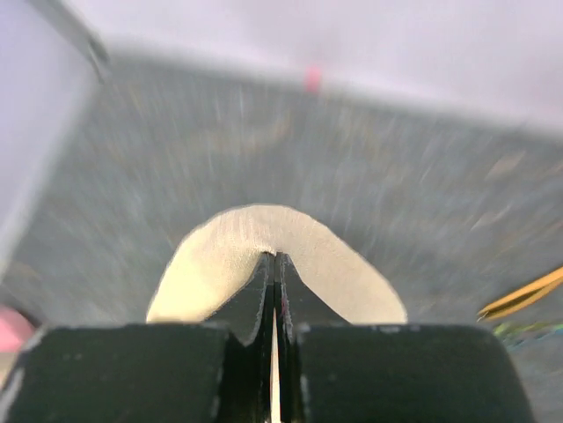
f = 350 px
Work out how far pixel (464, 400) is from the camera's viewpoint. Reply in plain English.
Estimated at 3.0 cm.

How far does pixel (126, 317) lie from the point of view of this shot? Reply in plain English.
Maybe 43.5 cm.

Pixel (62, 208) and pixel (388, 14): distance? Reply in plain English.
They're about 49.7 cm apart.

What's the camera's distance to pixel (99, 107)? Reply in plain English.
Estimated at 54.1 cm.

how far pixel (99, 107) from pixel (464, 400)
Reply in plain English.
62.0 cm or so.

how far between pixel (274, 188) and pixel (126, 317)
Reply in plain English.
approx 25.1 cm

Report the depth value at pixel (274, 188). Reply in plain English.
Around 44.1 cm.

